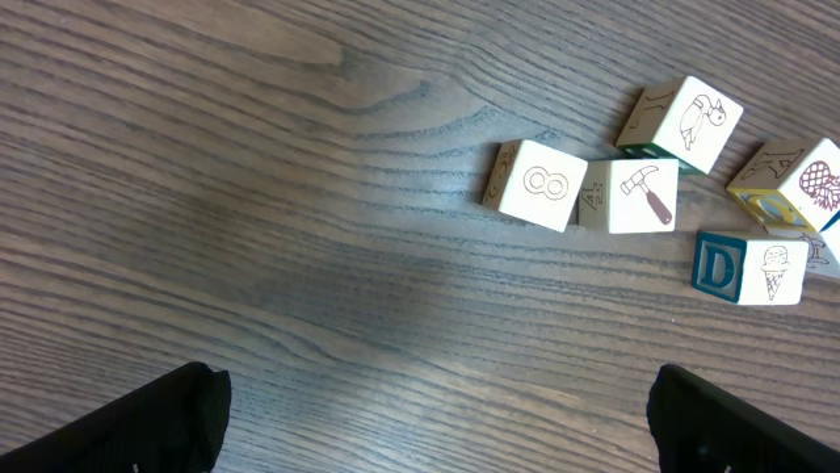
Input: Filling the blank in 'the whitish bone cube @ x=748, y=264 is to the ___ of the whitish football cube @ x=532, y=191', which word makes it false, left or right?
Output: Left
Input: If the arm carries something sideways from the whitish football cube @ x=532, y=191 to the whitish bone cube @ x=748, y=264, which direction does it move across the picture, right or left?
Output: Right
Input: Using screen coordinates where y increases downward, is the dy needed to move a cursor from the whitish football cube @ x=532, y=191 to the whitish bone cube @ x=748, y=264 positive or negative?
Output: Positive
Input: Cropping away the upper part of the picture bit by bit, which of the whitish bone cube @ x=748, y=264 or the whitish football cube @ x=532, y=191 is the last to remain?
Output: The whitish bone cube
